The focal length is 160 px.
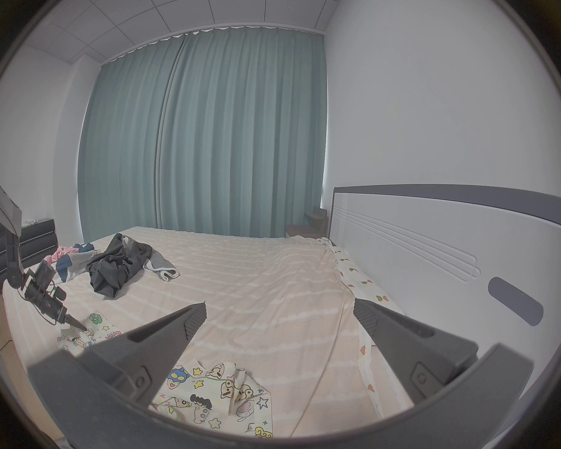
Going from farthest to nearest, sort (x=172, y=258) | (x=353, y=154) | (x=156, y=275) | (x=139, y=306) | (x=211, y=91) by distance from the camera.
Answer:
(x=211, y=91)
(x=353, y=154)
(x=172, y=258)
(x=156, y=275)
(x=139, y=306)

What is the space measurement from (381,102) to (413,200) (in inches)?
21.19

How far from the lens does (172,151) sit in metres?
1.324

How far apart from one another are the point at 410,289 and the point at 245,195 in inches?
57.05

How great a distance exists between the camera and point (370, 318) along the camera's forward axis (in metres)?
0.072

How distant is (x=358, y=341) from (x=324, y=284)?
212 millimetres

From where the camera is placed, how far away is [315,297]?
1.419ft

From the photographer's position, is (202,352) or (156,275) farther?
(156,275)

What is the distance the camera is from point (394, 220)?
522 millimetres

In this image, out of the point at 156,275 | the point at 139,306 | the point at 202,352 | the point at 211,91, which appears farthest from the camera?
the point at 211,91

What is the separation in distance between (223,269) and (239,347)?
0.464 meters

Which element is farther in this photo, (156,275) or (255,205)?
(255,205)

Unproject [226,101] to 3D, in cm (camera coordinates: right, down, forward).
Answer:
(-54.0, -124.0, 127.9)

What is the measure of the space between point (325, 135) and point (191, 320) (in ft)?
5.893

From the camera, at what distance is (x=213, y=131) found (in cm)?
134.1

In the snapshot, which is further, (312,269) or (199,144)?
(199,144)

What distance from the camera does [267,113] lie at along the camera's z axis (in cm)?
137.1

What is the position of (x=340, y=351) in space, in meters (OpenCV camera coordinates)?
(0.141, 0.292, 0.289)

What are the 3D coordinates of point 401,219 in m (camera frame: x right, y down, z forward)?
(0.434, -0.017, 0.482)

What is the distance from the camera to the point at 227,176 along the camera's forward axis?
1448 mm

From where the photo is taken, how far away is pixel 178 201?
1.455 meters

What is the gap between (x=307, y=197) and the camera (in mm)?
1663

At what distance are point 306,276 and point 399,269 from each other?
1.105 feet
